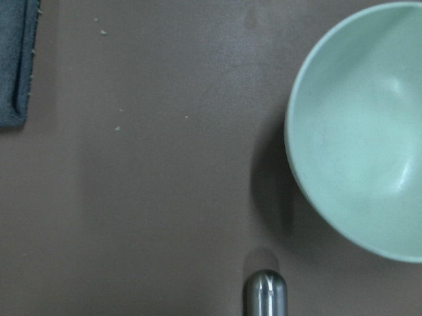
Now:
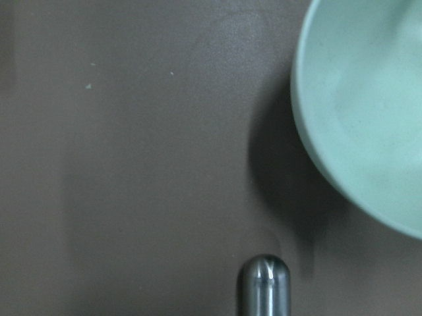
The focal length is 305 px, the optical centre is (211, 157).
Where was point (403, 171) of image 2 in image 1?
[382, 198]
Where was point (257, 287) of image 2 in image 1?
[259, 297]
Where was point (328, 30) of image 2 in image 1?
[315, 84]
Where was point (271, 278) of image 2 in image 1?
[270, 290]
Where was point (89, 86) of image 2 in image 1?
[118, 128]
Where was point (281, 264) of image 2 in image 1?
[279, 278]
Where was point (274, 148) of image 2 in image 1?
[272, 179]
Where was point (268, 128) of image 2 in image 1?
[267, 161]
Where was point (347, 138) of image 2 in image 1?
[333, 170]
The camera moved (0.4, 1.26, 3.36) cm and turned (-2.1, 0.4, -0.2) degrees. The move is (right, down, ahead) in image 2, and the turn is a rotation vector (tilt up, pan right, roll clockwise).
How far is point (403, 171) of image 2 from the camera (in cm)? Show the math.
Match in image 1: (382, 198)
Lens distortion: small
With the camera's turn undone = (382, 198) rotated by (2.1, -0.4, 0.2) degrees = (378, 187)
Parallax in x = 378 - 403 = -25 px
Pixels from centre = 378 - 211 = 167 px
Depth = (focal length * move right - pixels from centre * move ahead) / parallax = (305 * 0.4 - 167 * 3.36) / (-25) = (122 - 561.12) / (-25) = -439.12 / (-25) = 17.6 cm
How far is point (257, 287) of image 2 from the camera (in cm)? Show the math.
Match in image 1: (259, 297)
Lens distortion: small
With the camera's turn undone = (259, 297) rotated by (2.1, -0.4, 0.2) degrees = (256, 284)
Parallax in y = 284 - 287 = -3 px, too small to triangulate
Estimated depth: about 15.5 cm
